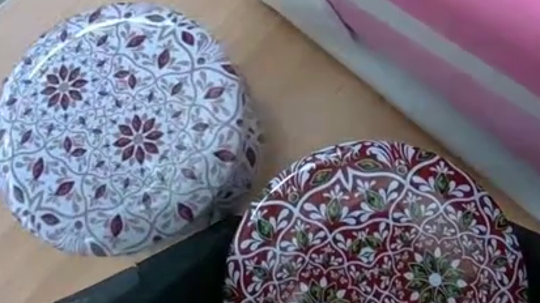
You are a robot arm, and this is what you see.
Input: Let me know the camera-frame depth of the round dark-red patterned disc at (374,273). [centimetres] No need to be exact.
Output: 8
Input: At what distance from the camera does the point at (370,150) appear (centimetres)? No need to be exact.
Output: 8
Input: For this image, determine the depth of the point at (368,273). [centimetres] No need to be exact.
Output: 8
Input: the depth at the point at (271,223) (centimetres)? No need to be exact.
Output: 8
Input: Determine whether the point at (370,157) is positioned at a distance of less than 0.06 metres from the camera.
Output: no
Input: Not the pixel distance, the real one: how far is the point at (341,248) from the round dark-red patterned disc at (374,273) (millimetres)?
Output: 8
